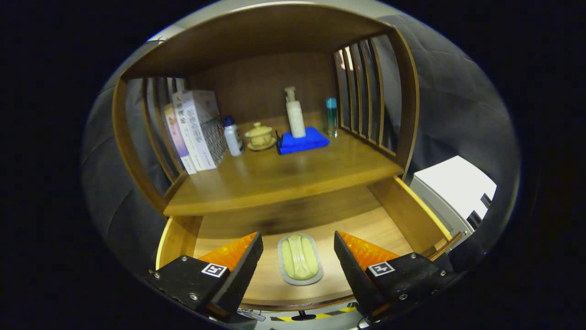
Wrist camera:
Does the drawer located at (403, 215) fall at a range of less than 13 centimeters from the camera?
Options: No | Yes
No
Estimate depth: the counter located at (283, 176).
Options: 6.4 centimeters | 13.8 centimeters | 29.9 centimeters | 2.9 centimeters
29.9 centimeters
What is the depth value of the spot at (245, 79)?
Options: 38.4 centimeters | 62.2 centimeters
38.4 centimeters
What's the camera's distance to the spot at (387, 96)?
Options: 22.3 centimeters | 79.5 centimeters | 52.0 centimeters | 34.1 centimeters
79.5 centimeters
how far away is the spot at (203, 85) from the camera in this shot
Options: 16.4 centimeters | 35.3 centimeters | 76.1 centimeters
35.3 centimeters
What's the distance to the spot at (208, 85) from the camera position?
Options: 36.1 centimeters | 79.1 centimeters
36.1 centimeters
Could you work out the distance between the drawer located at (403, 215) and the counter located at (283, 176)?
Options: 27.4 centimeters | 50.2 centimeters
27.4 centimeters
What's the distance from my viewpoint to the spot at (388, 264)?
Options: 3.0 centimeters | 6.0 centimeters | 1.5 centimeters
6.0 centimeters
